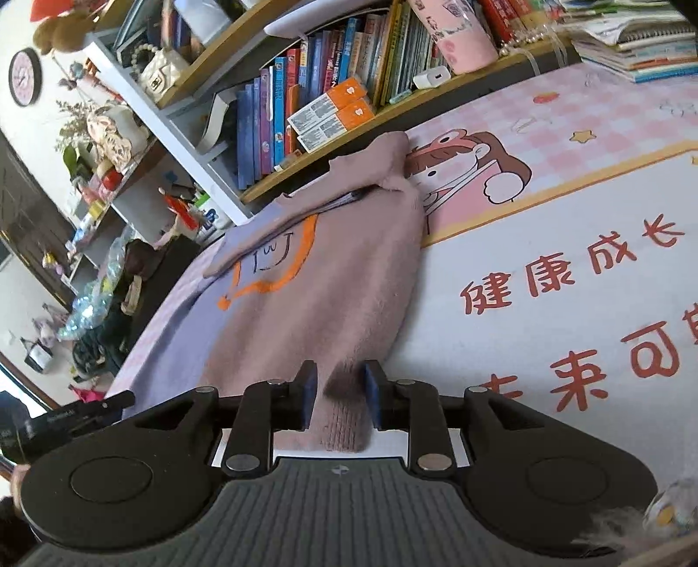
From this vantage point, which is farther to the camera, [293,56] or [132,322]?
[132,322]

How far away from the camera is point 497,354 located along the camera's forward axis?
0.136m

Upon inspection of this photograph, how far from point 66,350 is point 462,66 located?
2877 millimetres

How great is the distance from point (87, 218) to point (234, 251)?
866 mm

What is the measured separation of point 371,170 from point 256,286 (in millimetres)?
175

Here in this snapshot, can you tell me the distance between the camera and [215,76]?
571 millimetres

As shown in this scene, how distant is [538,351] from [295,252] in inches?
10.10

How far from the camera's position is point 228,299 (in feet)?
1.184

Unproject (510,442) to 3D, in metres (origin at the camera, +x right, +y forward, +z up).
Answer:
(0.037, 0.057, -0.033)

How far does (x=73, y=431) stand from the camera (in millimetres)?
215

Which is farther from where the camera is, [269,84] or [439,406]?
[269,84]

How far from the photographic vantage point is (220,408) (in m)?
0.084

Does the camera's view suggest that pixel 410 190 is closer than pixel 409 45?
Yes

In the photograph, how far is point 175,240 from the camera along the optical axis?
802 mm

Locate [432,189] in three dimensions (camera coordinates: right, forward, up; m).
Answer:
(0.088, 0.282, 0.093)

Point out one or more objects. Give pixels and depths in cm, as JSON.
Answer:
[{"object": "pink ribbed hem", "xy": [344, 423], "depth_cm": 13.7}]

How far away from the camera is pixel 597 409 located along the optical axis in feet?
0.288

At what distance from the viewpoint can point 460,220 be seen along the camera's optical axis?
0.223m
